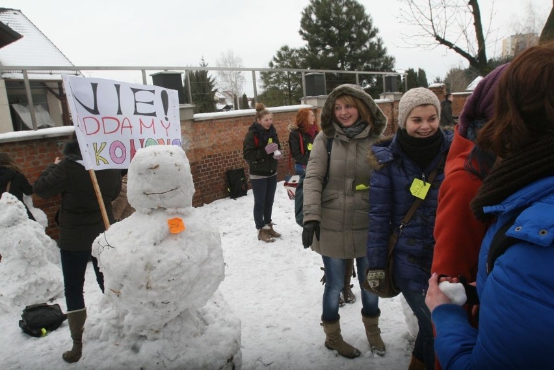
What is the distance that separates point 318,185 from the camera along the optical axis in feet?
8.69

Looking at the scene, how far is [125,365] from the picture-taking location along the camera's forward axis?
2.07 meters

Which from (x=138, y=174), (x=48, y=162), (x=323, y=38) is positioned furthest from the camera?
(x=323, y=38)

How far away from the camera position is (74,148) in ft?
9.66

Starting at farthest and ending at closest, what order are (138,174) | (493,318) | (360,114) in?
(360,114) → (138,174) → (493,318)

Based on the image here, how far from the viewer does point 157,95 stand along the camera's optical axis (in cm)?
328

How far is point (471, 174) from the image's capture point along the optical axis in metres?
1.39

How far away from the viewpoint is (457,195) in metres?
1.42

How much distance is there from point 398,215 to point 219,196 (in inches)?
242

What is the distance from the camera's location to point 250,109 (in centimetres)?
858

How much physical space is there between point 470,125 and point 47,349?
3567 mm

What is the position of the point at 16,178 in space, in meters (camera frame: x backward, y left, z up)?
(-4.38, 3.19, 0.08)

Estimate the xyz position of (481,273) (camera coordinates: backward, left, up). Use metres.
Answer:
(-1.09, -0.62, -0.27)

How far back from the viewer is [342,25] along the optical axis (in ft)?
68.0

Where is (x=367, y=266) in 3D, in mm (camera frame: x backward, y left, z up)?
(-2664, -671, -603)

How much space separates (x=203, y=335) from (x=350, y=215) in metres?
1.28

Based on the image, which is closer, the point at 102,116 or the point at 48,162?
the point at 102,116

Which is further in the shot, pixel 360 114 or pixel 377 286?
pixel 360 114

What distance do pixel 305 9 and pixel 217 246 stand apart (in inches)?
879

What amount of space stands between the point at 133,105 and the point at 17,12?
16883mm

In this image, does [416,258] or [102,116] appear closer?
[416,258]

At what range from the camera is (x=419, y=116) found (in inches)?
83.2

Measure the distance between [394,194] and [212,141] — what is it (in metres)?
6.05
